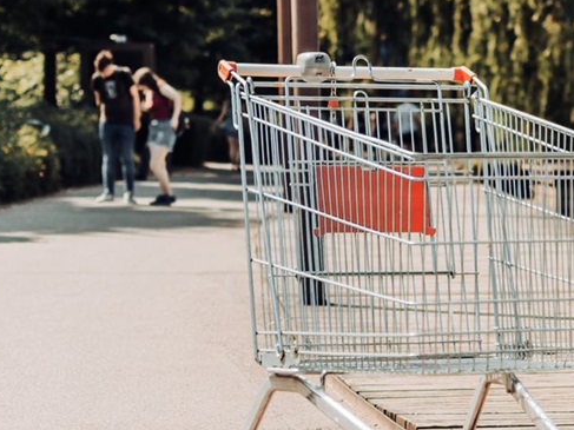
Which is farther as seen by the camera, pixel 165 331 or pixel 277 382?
pixel 165 331

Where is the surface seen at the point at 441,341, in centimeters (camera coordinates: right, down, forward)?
(45, 37, 490)

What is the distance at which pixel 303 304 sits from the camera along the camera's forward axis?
199 inches

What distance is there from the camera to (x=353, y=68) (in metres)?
5.38

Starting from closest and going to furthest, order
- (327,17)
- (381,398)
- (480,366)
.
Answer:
(480,366), (381,398), (327,17)

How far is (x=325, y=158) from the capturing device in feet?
16.7

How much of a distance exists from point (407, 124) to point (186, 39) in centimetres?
3120

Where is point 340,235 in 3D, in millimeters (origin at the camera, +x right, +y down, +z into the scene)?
(167, 63, 5250)

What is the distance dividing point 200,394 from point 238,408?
1.40ft

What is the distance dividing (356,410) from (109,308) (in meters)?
4.03

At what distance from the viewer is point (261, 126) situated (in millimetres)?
5179

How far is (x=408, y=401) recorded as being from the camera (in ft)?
23.4

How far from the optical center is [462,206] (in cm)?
495

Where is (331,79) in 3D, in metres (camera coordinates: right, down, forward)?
(0.14, -0.44, 5.40)

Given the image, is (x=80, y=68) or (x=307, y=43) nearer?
(x=307, y=43)

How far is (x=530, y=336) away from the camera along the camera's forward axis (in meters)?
5.00

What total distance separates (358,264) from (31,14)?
28.0 metres

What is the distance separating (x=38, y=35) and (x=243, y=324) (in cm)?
2495

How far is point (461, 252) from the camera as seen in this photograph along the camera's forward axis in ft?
16.4

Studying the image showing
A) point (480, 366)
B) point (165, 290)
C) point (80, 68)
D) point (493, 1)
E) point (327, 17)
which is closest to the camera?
point (480, 366)

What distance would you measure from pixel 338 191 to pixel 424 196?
292mm

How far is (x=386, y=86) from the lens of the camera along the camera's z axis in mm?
5508

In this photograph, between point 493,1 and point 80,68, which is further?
point 80,68
